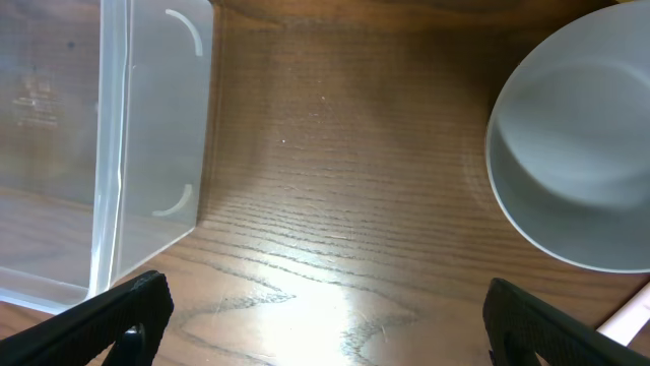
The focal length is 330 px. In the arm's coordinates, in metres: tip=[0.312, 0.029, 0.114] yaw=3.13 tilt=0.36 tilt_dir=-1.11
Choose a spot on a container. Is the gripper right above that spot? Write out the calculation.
Container: pixel (567, 154)
Spot straight below the gripper: (355, 212)
Gap right in the image ≈ 0.123 m
Gap up in the image ≈ 0.039 m
Image right, in the arm's axes = (cos(yaw), sin(yaw)) = (cos(3.13), sin(3.13)) = (-1.000, 0.012)
Image up, in the arm's axes = (-sin(yaw), cos(yaw)) = (-0.012, -1.000)
Move = gap right · image right + gap up · image up = 0.123 · (-1.000, 0.012) + 0.039 · (-0.012, -1.000) = (-0.123, -0.038) m
New position = tip + move = (0.312, 0.029) + (-0.123, -0.038) = (0.189, -0.009) m
Distance to move = √((-0.123)² + (-0.038)²) = 0.129 m
Lined up (within 0.02 m)? 0.129 ≥ 0.02, so no
